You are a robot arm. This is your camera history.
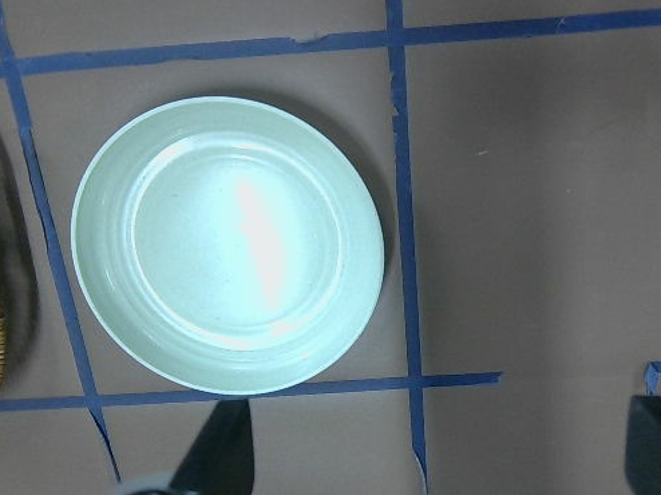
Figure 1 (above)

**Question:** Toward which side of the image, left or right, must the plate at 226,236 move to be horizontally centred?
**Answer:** right

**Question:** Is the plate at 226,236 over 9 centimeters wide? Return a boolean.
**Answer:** True

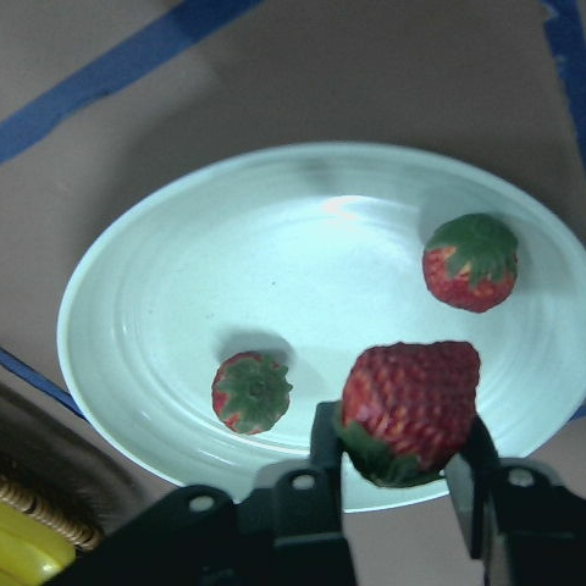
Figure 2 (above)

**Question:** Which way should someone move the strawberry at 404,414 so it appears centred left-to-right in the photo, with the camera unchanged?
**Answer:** left

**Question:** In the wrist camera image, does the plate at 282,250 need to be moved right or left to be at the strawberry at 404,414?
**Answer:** right

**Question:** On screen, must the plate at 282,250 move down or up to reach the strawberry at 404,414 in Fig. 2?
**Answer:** down

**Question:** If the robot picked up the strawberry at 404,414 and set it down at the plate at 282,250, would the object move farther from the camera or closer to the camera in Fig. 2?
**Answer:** farther

